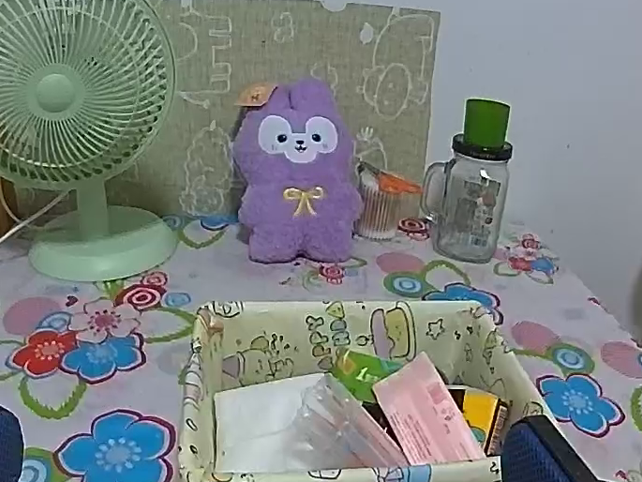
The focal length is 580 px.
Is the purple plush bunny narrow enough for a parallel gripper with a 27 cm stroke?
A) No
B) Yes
B
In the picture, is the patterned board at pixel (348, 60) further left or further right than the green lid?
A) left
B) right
A
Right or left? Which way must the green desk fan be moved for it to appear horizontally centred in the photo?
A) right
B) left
A
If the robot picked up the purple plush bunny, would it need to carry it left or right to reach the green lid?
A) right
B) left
A
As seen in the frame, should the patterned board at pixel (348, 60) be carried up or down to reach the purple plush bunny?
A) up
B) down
B
